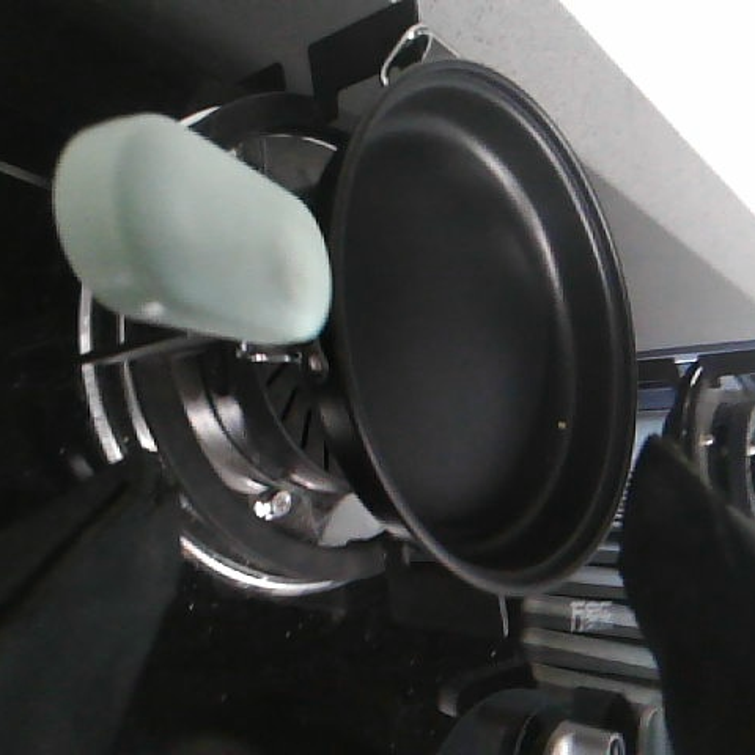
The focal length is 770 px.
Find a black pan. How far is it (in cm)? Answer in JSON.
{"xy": [480, 408], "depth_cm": 26.9}
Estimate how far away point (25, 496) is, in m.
0.207
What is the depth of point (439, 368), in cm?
25.3
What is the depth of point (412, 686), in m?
0.315
